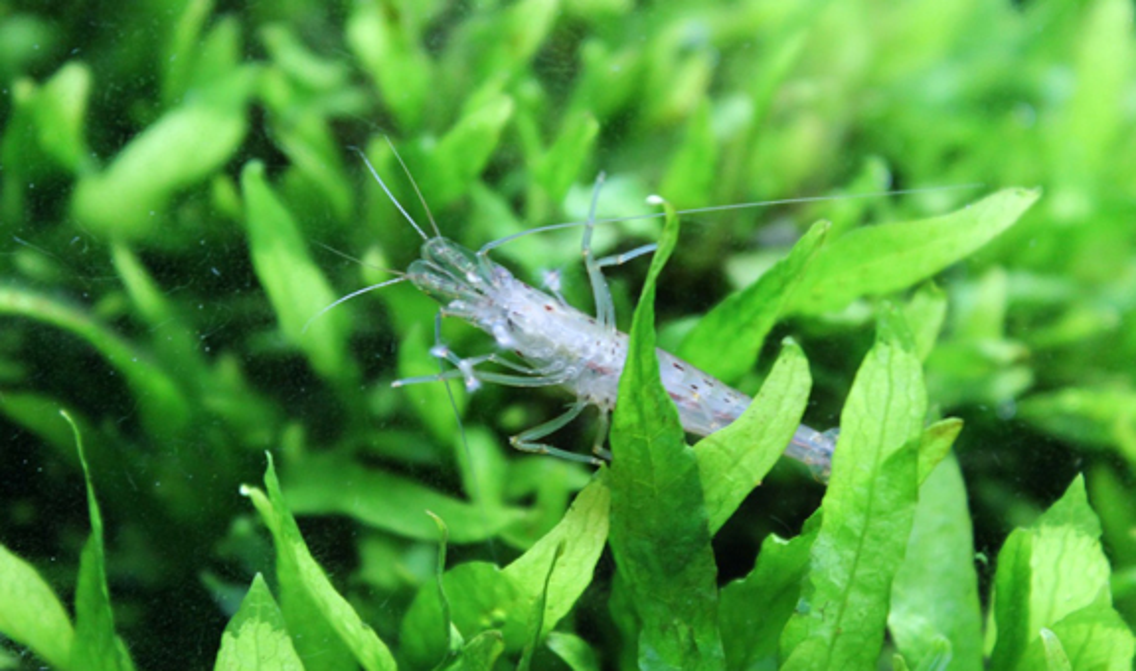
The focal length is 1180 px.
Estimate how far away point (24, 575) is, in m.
0.09
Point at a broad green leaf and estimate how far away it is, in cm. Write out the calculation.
Location: (903, 251)
Edges: (795, 297), (1040, 194)
Span in pixels = sqrt((1040 - 795)^2 + (297 - 194)^2) = 266 px
True span: about 2.4 cm
Distance = focal length * true span / span in pixels = 1180 * 2.4 / 266 = 10.6 cm
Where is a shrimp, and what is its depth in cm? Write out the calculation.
Location: (564, 344)
Edges: (366, 162), (828, 470)
Span in pixels = sqrt((828 - 366)^2 + (470 - 162)^2) = 555 px
True span: about 4.9 cm
Distance = focal length * true span / span in pixels = 1180 * 4.9 / 555 = 10.4 cm
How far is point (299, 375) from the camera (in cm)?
9.8
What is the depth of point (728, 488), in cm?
8.8
